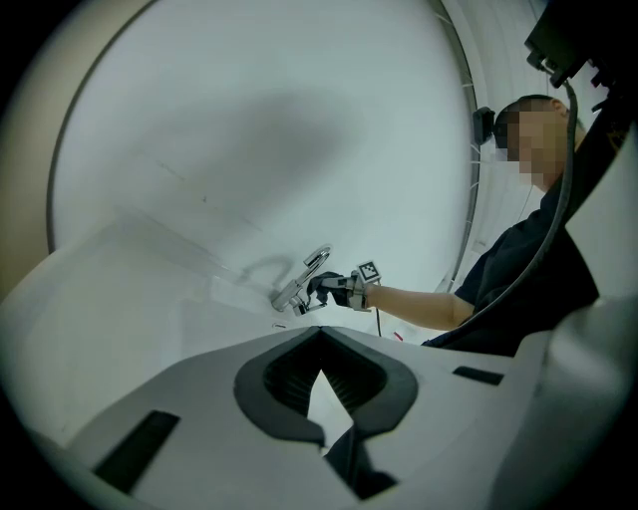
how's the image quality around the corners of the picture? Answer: dark, with heavy fisheye vignetting
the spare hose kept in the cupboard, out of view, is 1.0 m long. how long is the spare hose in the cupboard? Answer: the spare hose is 1.0 m long.
From the camera's viewpoint, is the faucet @ 302,282 closer in than pixel 367,318? Answer: yes
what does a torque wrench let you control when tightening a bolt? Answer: how much torque you apply
How far does the camera sit from pixel 256,203, in cm? Answer: about 35.2 cm
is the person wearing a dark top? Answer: yes, they are
depth from camera for pixel 221,205
In cm, please. Answer: about 31.1 cm
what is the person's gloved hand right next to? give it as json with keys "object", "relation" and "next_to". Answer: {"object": "gloved hand", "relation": "next to", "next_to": "faucet"}
